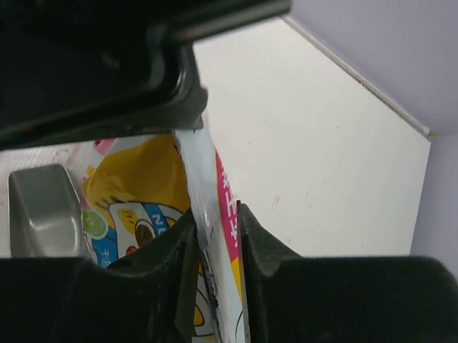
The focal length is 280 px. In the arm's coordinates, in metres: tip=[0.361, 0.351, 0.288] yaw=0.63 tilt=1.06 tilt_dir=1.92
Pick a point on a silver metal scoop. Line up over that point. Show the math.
Silver metal scoop: pixel (45, 209)
Where the gripper would land: (219, 210)
Gap right in the image ~ -0.112 m
Gap up in the image ~ 0.001 m
Image right, in the arm's axes = (cos(yaw), sin(yaw)) = (cos(0.63), sin(0.63)) = (0.808, 0.589)
Image up, in the arm's axes = (-sin(yaw), cos(yaw)) = (-0.589, 0.808)
Move = gap right * image right + gap up * image up = -0.112 * (0.808, 0.589) + 0.001 * (-0.589, 0.808) = (-0.091, -0.065) m
Target = tip + move = (0.361, 0.351) + (-0.091, -0.065) = (0.270, 0.286) m
Distance to move = sqrt((-0.091)**2 + (-0.065)**2) = 0.112 m
Lined up before moving (within 0.02 m)? 0.112 >= 0.02, so no
